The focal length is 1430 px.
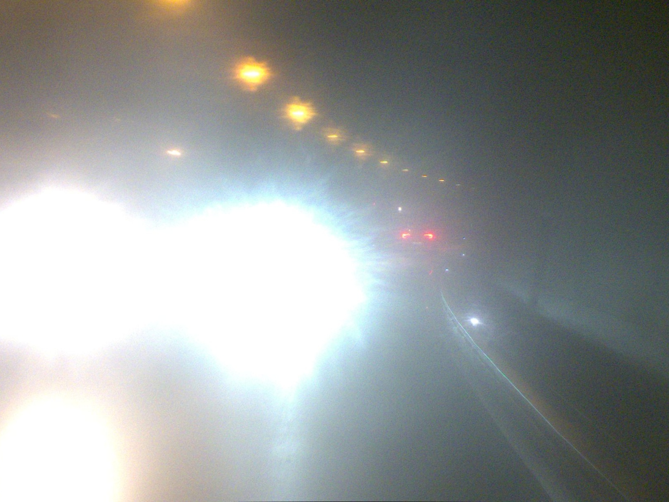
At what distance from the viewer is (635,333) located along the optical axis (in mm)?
14776

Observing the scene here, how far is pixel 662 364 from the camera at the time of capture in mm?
13195

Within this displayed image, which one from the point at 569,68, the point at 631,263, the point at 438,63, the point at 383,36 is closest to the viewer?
the point at 631,263

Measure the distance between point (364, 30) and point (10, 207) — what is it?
11.1 metres

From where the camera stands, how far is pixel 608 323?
16762mm

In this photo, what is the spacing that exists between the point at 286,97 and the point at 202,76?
3921 mm

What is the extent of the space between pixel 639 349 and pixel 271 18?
38.0ft

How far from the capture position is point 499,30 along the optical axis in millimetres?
24686

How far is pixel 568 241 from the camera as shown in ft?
71.3

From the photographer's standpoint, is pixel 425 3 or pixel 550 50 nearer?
pixel 550 50

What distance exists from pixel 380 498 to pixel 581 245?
12.4 m

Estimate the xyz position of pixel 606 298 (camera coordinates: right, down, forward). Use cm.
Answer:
(329, 57, 1728)

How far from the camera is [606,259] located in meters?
17.7

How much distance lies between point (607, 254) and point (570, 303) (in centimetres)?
325

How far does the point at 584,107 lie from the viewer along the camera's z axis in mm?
19376

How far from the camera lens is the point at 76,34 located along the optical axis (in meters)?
25.7

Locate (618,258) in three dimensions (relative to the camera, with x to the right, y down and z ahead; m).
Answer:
(3.35, 0.09, 16.88)

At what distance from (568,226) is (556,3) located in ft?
14.6

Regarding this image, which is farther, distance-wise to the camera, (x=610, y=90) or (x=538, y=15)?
(x=538, y=15)

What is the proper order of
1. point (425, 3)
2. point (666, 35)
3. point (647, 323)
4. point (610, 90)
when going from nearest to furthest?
1. point (666, 35)
2. point (647, 323)
3. point (610, 90)
4. point (425, 3)

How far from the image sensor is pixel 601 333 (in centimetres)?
1702

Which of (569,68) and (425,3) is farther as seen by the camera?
(425,3)

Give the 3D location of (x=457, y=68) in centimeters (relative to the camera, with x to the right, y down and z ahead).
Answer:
(269, -395, 3123)
